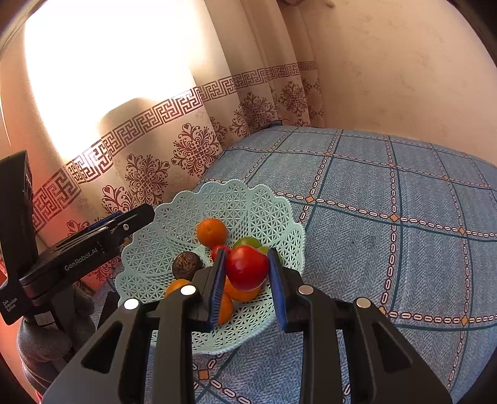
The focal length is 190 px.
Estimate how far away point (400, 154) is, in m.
0.283
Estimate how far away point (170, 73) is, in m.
0.316
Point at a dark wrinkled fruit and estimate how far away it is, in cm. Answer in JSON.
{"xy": [187, 263], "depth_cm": 20.6}
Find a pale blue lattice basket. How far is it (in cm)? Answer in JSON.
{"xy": [254, 212], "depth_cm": 24.0}
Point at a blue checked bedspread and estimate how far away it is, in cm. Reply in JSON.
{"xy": [397, 218], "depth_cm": 19.5}
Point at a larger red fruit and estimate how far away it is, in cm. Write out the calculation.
Pixel: (247, 267)
Endpoints: (227, 257), (264, 280)
Size in the image = sqrt((264 - 227)^2 + (280 - 257)^2) = 44 px
Real size ≈ 2.6 cm
Depth = focal length * real size / size in the image = 190 * 2.6 / 44 = 11.2 cm
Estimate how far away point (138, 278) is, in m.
0.196
